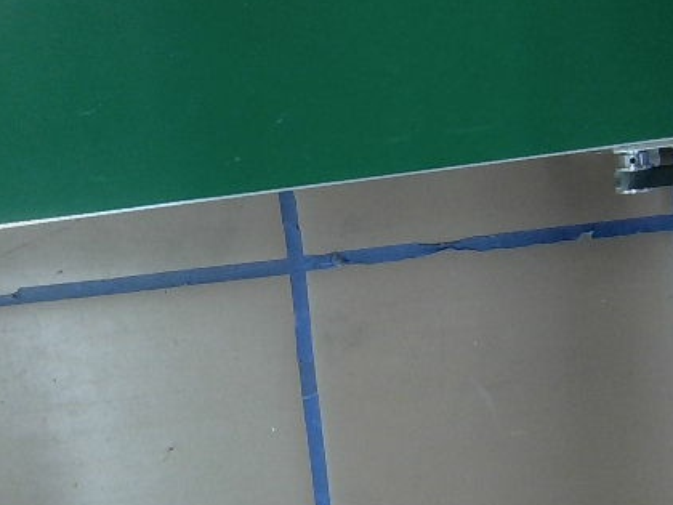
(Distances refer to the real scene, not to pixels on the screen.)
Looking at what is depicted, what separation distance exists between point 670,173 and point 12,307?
1.293ft

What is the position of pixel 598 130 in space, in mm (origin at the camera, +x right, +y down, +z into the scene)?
(131, -61, 383)

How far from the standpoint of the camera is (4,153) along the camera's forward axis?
14.75 inches

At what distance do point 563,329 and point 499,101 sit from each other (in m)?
0.164

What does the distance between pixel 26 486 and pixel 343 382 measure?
217 mm

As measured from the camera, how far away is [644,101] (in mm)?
383

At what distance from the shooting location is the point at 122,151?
1.236 ft

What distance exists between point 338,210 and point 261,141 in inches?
3.65

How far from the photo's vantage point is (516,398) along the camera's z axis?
476 mm

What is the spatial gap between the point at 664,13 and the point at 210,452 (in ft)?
1.175

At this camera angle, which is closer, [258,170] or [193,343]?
[258,170]

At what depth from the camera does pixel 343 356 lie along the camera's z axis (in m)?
0.468

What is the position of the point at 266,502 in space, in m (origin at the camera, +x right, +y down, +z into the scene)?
(-0.045, 0.162, 0.478)

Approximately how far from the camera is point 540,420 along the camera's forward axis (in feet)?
1.569

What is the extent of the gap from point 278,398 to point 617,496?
0.228 m

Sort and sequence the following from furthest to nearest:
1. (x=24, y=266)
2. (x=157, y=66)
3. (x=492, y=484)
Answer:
(x=492, y=484), (x=24, y=266), (x=157, y=66)

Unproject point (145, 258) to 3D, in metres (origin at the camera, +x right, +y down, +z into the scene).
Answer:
(-0.118, 0.004, 0.456)

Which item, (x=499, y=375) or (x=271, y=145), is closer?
(x=271, y=145)

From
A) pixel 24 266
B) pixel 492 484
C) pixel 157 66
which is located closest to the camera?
pixel 157 66

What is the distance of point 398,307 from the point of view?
466 mm

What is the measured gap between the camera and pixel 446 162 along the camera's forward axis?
38.3 centimetres

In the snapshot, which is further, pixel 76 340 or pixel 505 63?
pixel 76 340

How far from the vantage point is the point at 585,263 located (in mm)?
467
